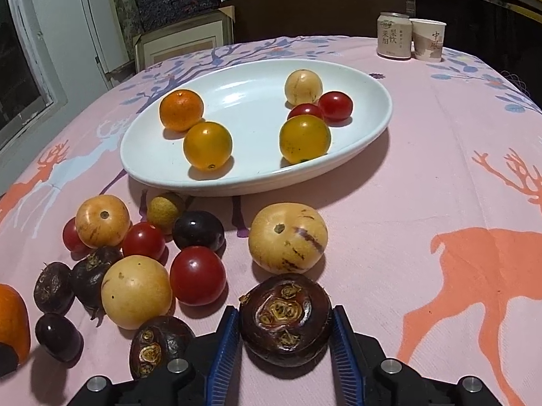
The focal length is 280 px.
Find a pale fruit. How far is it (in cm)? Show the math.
Position in the image: (287, 235)
Edge pixels: (248, 238), (327, 238)
Apparent size = 327 − 248 = 79 px
Physical size ≈ 4.0 cm
Depth = focal length × physical size ÷ apparent size = 280 × 4.0 ÷ 79 = 14.2 cm
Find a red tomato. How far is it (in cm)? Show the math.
Position in the image: (196, 268)
Edge pixels: (198, 246), (198, 305)
Apparent size = 305 − 246 = 59 px
Physical size ≈ 3.1 cm
Depth = focal length × physical size ÷ apparent size = 280 × 3.1 ÷ 59 = 14.7 cm
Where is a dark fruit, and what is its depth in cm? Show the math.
Position in the image: (285, 313)
Edge pixels: (241, 320), (331, 320)
Apparent size = 331 − 241 = 90 px
Physical size ≈ 3.8 cm
Depth = focal length × physical size ÷ apparent size = 280 × 3.8 ÷ 90 = 11.8 cm
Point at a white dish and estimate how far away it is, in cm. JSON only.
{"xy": [244, 98], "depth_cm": 30.1}
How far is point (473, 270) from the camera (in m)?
0.138
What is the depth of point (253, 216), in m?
0.187
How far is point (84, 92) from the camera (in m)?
1.047
